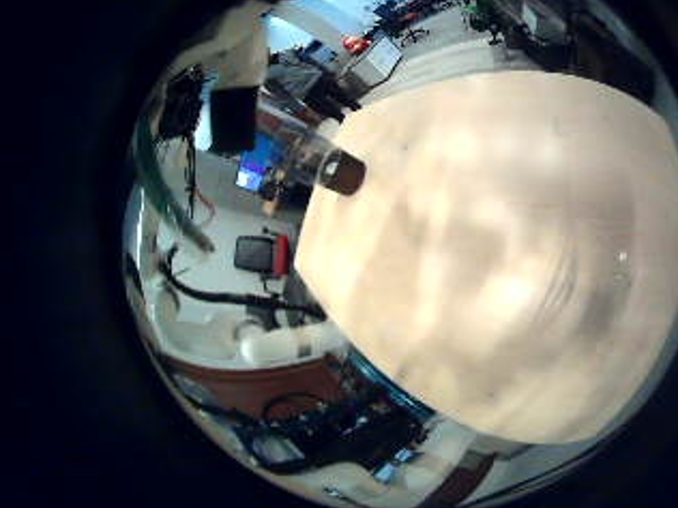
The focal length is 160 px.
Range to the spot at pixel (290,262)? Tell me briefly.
In this image, the depth of the spot at pixel (290,262) is roughly 221.3 cm.

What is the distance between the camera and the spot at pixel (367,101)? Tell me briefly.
The distance between the lens and the spot at pixel (367,101) is 176.3 cm.

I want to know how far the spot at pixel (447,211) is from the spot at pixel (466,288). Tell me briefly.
Going straight from the spot at pixel (447,211) to the spot at pixel (466,288) covers 13.1 cm.

